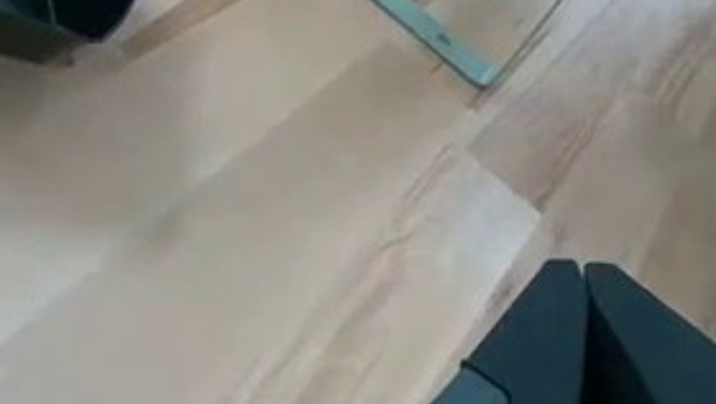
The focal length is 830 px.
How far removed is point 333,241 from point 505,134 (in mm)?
98

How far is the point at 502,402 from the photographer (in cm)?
6.7

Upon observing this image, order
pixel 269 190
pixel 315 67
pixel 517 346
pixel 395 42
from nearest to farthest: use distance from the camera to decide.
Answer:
pixel 517 346, pixel 269 190, pixel 315 67, pixel 395 42

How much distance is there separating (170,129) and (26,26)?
4.9 centimetres

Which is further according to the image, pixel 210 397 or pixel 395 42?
pixel 395 42

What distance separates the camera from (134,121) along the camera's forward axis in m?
0.261

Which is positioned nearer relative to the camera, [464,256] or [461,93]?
[464,256]

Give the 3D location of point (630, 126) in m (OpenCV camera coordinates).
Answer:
(0.125, -0.035, 0.366)

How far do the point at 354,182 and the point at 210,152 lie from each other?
0.154 feet

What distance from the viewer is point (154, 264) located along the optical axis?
238 mm

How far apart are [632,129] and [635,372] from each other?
1.027 feet

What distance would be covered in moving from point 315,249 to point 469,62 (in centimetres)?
12.2

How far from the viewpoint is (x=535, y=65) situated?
36.2 centimetres

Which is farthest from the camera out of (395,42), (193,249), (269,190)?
(395,42)

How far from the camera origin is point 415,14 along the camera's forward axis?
13.53 inches

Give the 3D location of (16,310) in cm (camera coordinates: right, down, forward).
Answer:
(-7.9, 2.6, 21.8)

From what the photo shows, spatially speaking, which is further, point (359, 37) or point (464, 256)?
point (359, 37)

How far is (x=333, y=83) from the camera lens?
30.4 cm

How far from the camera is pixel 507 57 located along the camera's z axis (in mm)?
356

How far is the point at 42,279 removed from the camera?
224mm

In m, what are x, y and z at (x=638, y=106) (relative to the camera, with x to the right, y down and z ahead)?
(0.134, -0.046, 0.379)

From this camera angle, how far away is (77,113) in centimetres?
25.5

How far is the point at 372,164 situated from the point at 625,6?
0.216 metres
